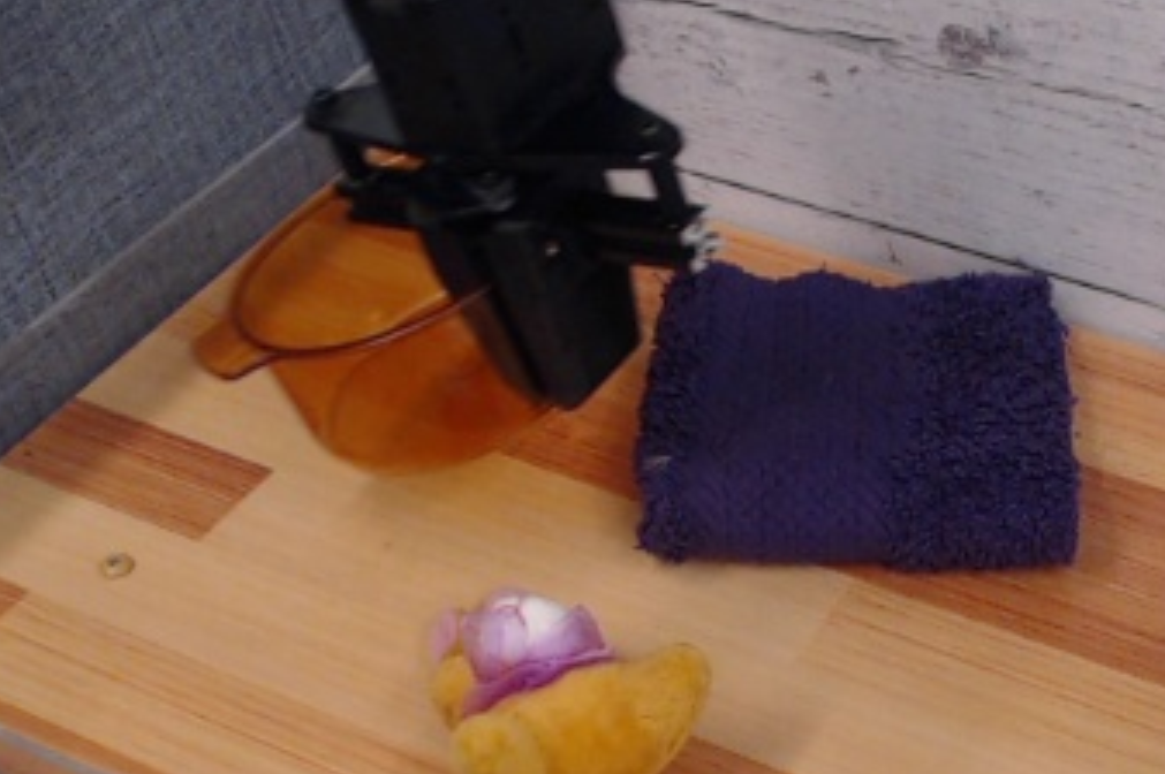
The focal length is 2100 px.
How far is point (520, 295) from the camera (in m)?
0.446
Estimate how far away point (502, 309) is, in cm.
46.3
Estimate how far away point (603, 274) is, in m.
0.463
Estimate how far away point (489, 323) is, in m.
0.461
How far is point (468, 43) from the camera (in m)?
0.410
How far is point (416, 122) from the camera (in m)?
0.430
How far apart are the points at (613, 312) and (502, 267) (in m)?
0.034
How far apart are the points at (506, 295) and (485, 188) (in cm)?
2.4
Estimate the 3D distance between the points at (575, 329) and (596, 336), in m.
0.017
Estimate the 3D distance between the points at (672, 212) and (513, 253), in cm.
3.9
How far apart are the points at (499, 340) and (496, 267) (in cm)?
1.6
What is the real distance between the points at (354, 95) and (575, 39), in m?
0.057
